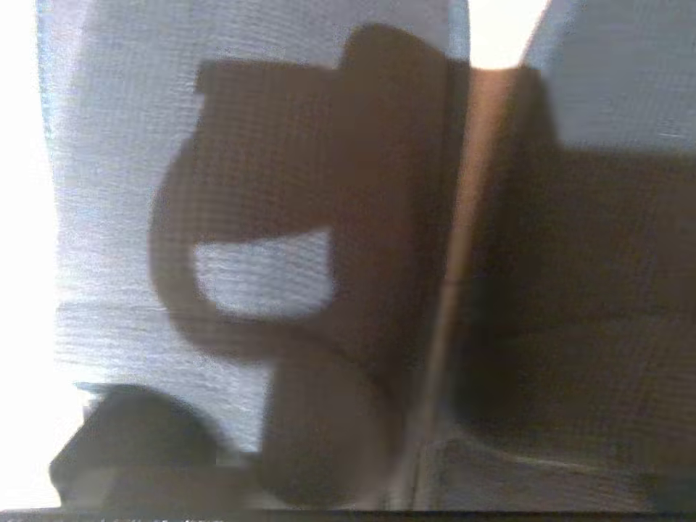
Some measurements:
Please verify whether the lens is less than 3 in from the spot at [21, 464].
no
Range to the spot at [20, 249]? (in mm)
125
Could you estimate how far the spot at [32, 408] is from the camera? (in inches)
5.2
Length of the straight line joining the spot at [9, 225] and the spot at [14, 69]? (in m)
0.038
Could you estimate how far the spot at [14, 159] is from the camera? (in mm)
121
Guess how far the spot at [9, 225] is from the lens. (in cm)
12.3
